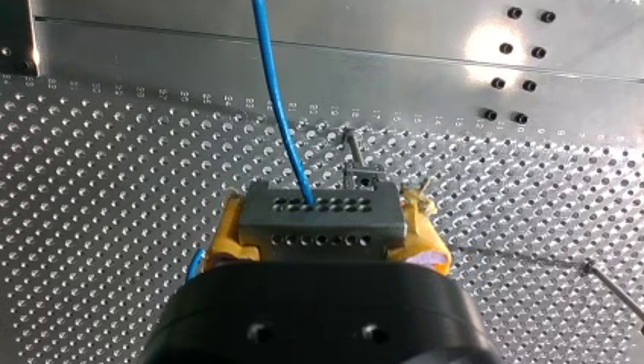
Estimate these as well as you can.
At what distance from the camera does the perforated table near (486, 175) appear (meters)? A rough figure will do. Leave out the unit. 0.46
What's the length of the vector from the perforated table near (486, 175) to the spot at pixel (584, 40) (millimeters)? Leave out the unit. 147
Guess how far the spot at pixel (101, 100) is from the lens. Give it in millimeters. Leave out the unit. 424
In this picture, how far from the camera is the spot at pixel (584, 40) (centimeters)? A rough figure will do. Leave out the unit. 41
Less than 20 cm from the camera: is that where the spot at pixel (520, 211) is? No.
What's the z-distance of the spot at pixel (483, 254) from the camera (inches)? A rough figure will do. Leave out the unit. 19
